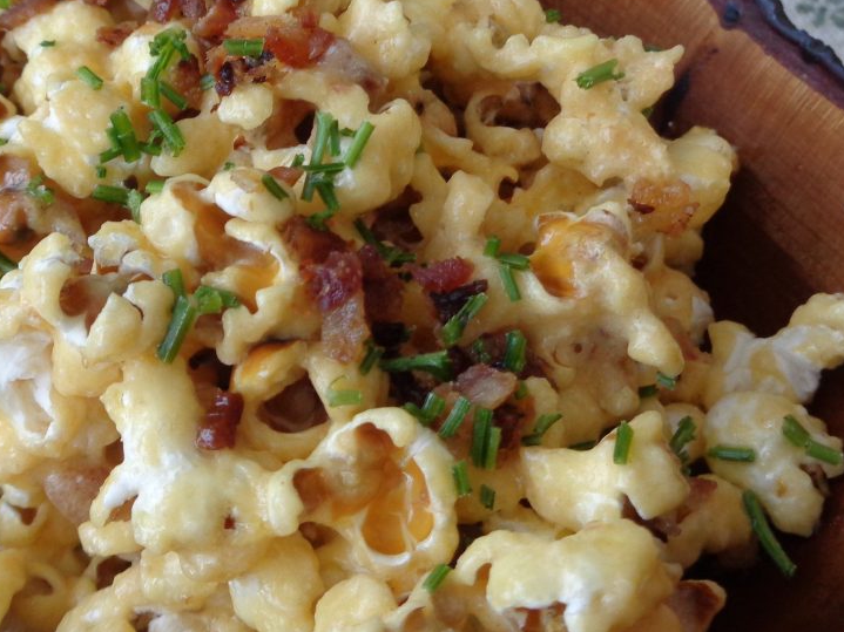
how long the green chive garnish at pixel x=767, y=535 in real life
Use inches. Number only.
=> 0.5
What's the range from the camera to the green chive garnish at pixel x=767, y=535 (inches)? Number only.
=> 10.1
